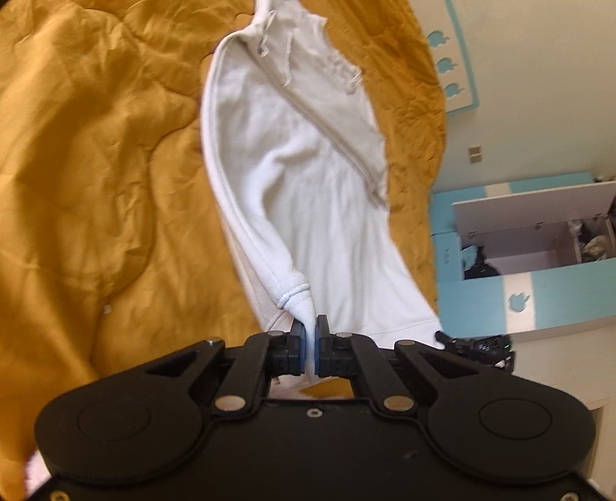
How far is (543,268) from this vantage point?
6.183 ft

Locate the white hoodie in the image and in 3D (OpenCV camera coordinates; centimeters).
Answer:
(297,162), at (-2.1, -9.4, 28.7)

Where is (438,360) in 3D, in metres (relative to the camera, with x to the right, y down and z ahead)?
(0.039, 0.035, 0.082)

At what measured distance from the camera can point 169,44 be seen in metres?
0.142

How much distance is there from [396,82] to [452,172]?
1.284m

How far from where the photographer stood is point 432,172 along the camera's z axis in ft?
4.301

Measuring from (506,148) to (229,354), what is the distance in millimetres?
2193

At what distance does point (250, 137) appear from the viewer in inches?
8.91

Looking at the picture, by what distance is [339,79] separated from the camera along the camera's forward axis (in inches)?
18.66

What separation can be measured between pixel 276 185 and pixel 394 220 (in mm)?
436

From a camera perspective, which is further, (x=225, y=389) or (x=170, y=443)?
(x=225, y=389)

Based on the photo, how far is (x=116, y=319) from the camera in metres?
0.110

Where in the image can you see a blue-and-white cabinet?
(539, 270)

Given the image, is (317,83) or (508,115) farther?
(508,115)

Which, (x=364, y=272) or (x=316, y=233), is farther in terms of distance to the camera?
(x=364, y=272)

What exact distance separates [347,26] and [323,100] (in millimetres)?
445

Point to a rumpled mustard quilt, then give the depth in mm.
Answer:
[96,162], 100 mm

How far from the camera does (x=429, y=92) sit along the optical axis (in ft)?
3.637

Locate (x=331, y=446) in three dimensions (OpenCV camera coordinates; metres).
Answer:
(0.003, 0.039, 0.048)

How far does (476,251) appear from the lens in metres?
2.015
